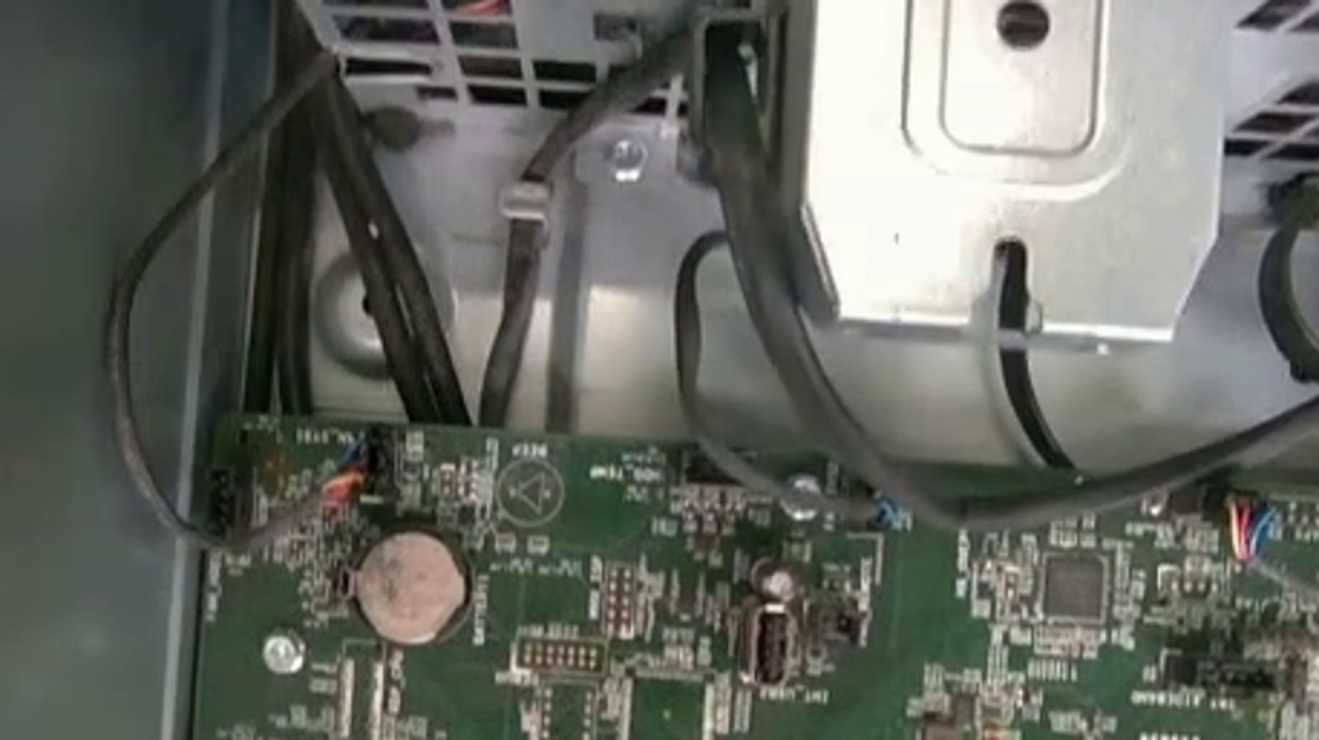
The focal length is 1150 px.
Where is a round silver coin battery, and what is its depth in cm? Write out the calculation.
Pixel: (413, 580)
Opposite edges: (370, 625), (448, 548)
Apparent span = sqrt((448 - 370)^2 + (625 - 548)^2) = 110 px
Real span: about 2.0 cm
Depth = focal length * real span / apparent span = 1150 * 2.0 / 110 = 20.9 cm
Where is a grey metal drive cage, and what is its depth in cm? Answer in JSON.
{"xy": [1023, 67], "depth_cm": 13.1}
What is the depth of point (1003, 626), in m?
0.212
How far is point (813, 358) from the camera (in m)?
0.151
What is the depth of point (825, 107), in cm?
13.1
